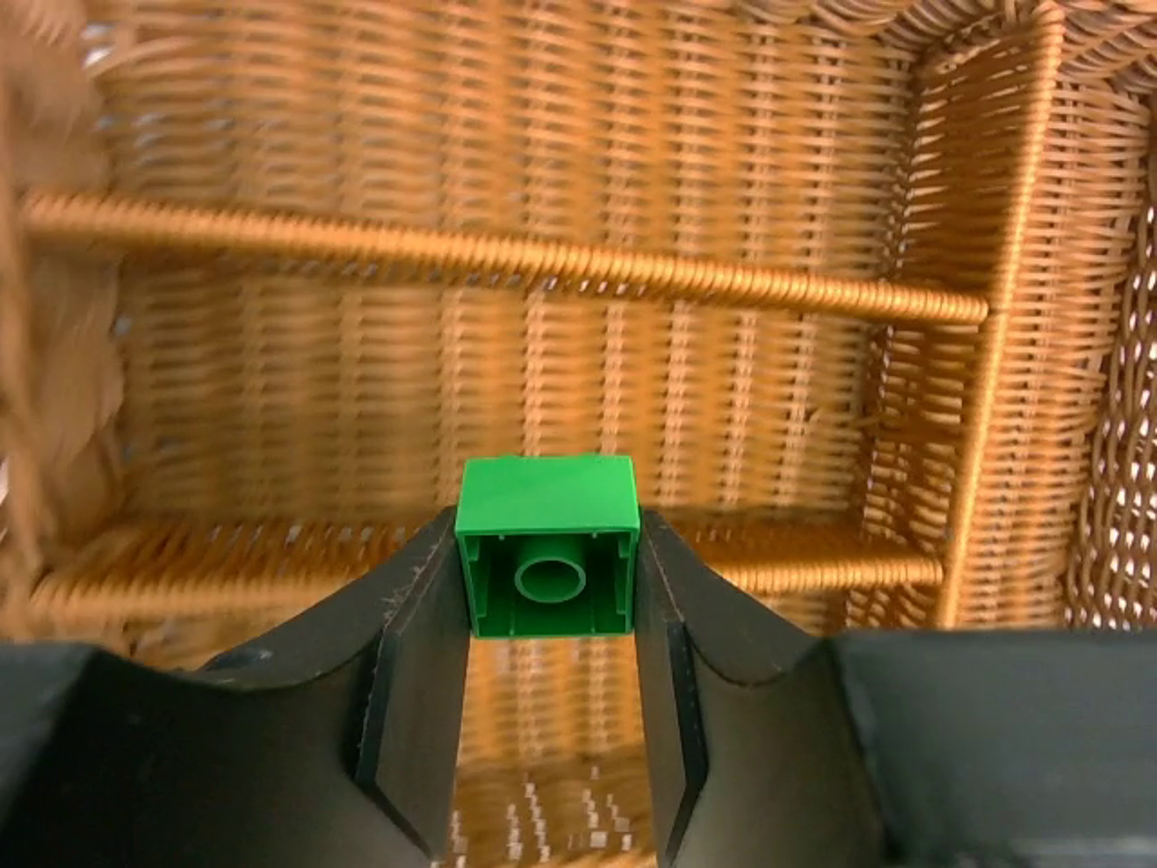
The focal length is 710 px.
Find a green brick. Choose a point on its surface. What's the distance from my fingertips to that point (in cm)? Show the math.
Where the fingertips would meet: pixel (553, 523), depth ≈ 14.9 cm
Green brick: pixel (548, 525), depth ≈ 12.3 cm
Ahead = object depth − fingertip depth = 12.3 − 14.9 = -2.6 cm
Right of the fingertips ≈ 0.0 cm
Down from the fingertips ≈ -0.3 cm
Total distance = √(ahead² + right² + down²) = √((-2.6)² + 0.0² + (-0.3)²) = 2.6 cm
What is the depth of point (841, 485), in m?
0.272
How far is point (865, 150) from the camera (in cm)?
25.0
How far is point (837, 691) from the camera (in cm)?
3.9
